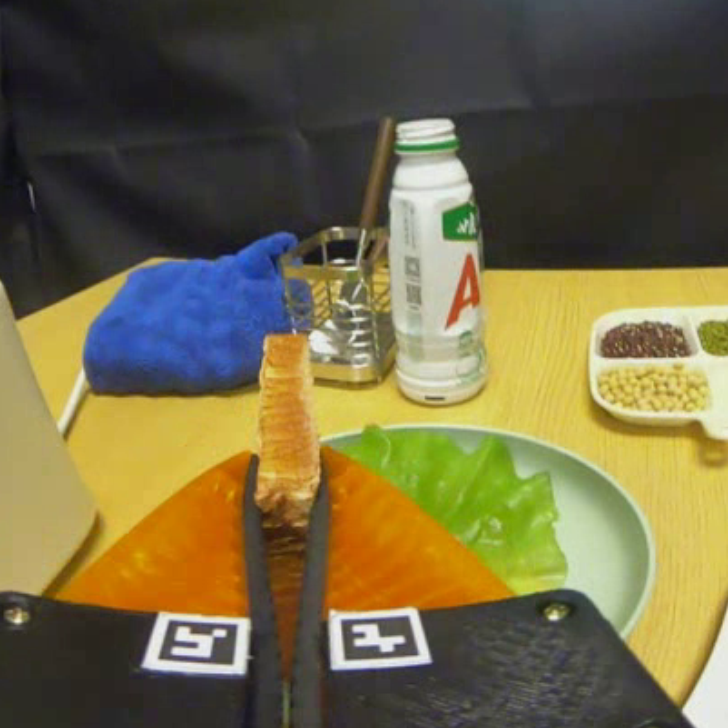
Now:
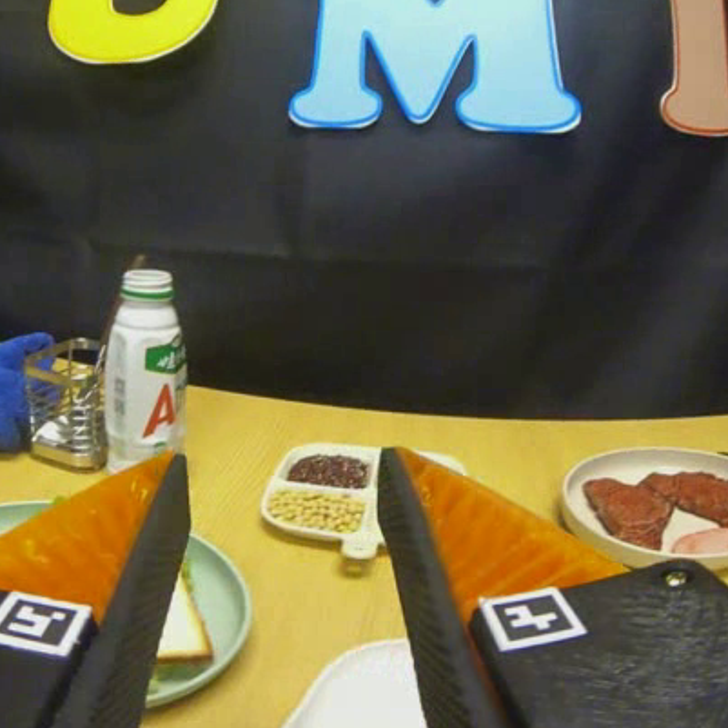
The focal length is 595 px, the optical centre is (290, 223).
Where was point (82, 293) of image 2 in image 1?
[306, 189]
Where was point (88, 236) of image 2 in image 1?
[300, 128]
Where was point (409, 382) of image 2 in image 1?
[678, 234]
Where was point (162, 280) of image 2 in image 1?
[442, 128]
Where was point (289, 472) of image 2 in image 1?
[604, 349]
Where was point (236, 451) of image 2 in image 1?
[529, 334]
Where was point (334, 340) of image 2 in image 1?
[601, 202]
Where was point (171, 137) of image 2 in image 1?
[374, 7]
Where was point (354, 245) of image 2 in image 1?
[605, 93]
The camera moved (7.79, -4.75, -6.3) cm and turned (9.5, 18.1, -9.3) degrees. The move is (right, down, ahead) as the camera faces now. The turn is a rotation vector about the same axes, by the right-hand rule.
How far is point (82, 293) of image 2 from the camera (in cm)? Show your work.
In image 1: (306, 189)
Lens distortion: too large to triangulate
Depth by eye ≈ 79.8 cm
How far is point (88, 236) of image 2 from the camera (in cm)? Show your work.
In image 1: (300, 128)
Lens distortion: too large to triangulate
Depth by eye ≈ 79.3 cm
